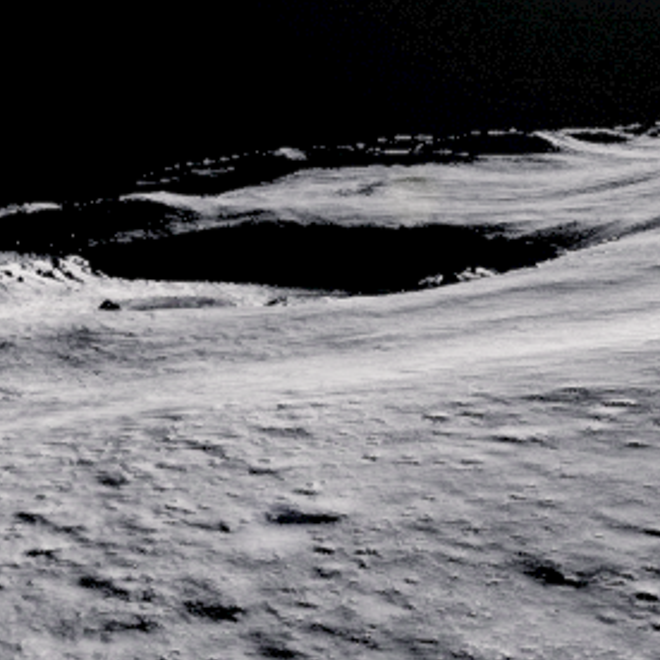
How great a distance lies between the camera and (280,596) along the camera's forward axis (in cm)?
1139

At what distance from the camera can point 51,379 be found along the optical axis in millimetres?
50610

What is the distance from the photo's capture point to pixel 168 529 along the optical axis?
46.5 feet

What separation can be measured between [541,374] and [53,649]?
55.2ft

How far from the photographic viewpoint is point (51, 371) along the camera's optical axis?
2076 inches

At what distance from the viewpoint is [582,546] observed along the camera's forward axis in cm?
1181

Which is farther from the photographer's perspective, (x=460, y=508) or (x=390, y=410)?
(x=390, y=410)

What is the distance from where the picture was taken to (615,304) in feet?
155

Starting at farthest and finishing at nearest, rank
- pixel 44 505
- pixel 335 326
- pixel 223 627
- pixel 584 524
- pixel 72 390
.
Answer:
pixel 335 326 > pixel 72 390 > pixel 44 505 > pixel 584 524 > pixel 223 627

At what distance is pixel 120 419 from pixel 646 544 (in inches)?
735

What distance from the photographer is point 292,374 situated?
120 feet

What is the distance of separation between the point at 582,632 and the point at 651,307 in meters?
37.6

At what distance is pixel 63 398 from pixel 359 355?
16.9 metres

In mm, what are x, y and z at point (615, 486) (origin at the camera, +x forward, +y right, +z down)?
(13726, 5213, 2887)

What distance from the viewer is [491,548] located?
39.6 ft

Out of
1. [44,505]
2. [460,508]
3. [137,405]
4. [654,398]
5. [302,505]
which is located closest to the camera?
[460,508]

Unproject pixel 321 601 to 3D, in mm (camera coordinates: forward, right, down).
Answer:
(11134, -109, 3993)

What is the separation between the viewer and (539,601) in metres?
10.5

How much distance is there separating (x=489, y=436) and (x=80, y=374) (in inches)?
1545

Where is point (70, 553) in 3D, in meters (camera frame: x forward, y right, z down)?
(13.58, -4.55, 3.97)

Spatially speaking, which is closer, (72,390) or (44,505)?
(44,505)

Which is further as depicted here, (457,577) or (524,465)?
(524,465)

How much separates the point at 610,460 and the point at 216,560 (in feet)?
25.8
